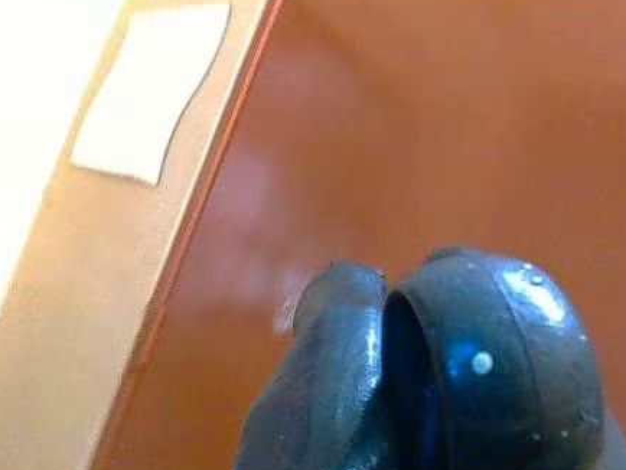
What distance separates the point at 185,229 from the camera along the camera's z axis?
905 mm

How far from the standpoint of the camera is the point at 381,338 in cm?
6.4

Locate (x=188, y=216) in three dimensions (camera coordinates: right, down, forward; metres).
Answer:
(-0.187, -0.027, 0.905)

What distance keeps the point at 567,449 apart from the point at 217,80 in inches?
36.71

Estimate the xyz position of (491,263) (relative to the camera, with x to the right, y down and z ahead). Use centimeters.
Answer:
(2.0, 0.3, 6.3)

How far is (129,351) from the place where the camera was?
0.890 m

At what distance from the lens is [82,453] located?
0.891 meters

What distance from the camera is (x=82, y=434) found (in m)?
0.898

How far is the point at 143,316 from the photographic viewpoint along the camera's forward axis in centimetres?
89.2

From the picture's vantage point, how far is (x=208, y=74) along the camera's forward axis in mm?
941

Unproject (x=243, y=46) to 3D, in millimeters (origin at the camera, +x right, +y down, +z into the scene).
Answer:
(-106, -290, 921)

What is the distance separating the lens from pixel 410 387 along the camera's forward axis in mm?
60

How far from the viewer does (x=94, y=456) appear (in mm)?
882
